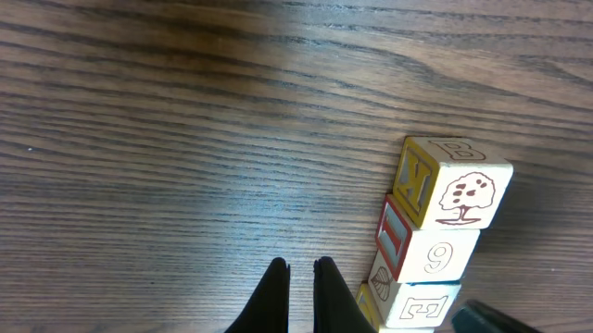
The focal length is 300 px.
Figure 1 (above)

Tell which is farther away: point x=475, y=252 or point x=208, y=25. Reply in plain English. Comparing how far point x=475, y=252 and point x=208, y=25 are from the camera, the farther is point x=475, y=252.
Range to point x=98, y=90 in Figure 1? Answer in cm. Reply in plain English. The camera's distance to point x=98, y=90 in Figure 1 comes out to 11.0 cm.
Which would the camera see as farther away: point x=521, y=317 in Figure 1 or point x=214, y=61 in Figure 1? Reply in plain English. Of the pair point x=521, y=317 in Figure 1 and point x=214, y=61 in Figure 1, the one farther out is point x=521, y=317 in Figure 1.
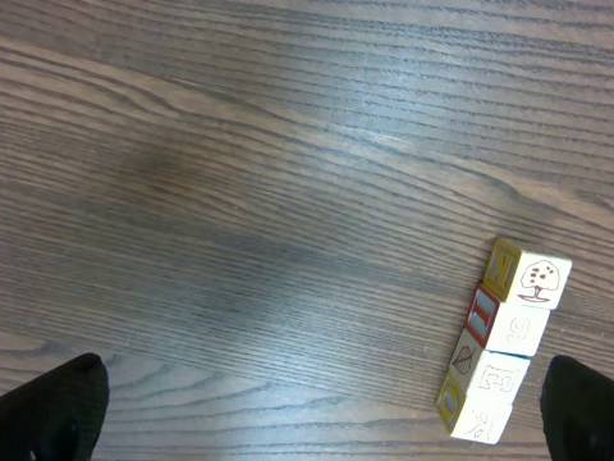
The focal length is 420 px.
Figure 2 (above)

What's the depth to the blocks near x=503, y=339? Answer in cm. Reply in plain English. The camera is separated from the blocks near x=503, y=339 by 22.8 cm.
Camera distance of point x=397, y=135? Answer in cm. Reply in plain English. Point x=397, y=135 sits 22.7 cm from the camera.
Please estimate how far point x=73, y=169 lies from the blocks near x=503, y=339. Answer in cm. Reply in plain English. The distance from point x=73, y=169 to the blocks near x=503, y=339 is 25.2 cm.
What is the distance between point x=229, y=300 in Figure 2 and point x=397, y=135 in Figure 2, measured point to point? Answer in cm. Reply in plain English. Point x=397, y=135 in Figure 2 lies at a distance from point x=229, y=300 in Figure 2 of about 13.5 cm.
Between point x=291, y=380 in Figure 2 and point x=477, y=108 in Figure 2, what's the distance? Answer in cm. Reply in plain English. Taking depth into account, point x=291, y=380 in Figure 2 and point x=477, y=108 in Figure 2 are 19.6 cm apart.
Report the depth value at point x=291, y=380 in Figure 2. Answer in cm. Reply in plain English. The depth of point x=291, y=380 in Figure 2 is 26.3 cm.
